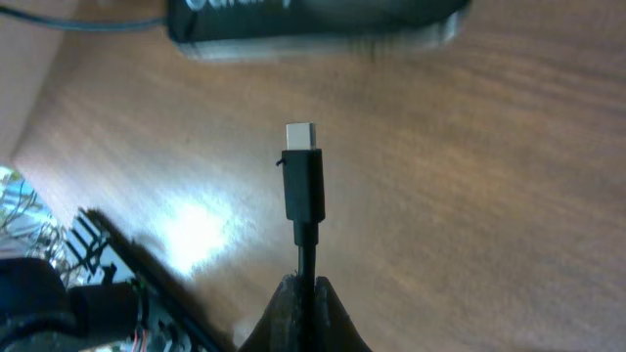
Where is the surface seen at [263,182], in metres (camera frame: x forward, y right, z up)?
(0.335, -0.049, -0.008)

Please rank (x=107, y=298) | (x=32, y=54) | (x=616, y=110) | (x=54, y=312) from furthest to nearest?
1. (x=32, y=54)
2. (x=107, y=298)
3. (x=54, y=312)
4. (x=616, y=110)

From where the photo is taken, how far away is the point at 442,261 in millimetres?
239

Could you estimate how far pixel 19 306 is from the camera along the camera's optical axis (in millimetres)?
241

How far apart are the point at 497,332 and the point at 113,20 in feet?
2.365

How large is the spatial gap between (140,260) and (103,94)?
12.23 inches

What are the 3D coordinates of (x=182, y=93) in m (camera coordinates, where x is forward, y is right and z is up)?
(0.432, -0.175, 0.111)

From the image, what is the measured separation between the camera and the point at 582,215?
0.676ft

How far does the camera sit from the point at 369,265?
0.265m

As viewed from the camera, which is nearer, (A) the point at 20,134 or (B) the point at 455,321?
(B) the point at 455,321

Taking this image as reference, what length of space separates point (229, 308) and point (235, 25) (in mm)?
311

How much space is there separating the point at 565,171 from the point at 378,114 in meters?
0.145

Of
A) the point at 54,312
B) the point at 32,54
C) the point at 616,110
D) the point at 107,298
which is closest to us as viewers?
the point at 616,110

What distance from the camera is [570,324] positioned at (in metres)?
0.198

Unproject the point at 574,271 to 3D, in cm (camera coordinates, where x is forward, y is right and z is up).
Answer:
(20.2, 17.0, -6.2)

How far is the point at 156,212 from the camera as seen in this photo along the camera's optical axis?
407 millimetres

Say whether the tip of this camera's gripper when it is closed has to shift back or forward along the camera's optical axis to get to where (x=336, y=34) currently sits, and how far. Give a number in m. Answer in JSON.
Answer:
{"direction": "back", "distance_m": 0.031}

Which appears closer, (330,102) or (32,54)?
(330,102)

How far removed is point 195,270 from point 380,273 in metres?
0.211

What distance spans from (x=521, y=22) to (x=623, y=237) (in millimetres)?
170

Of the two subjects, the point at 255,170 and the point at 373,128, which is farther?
the point at 255,170

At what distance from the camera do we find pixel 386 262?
25.9 cm

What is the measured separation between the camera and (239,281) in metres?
0.324

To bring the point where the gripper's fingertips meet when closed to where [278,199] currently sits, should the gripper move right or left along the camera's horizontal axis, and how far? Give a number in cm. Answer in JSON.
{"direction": "left", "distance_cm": 3.2}

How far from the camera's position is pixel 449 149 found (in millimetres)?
254

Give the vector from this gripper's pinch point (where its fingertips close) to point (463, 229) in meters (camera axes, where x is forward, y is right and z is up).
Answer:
(0.143, 0.115, -0.006)

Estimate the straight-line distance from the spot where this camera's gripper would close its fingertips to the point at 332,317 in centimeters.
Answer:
2.8
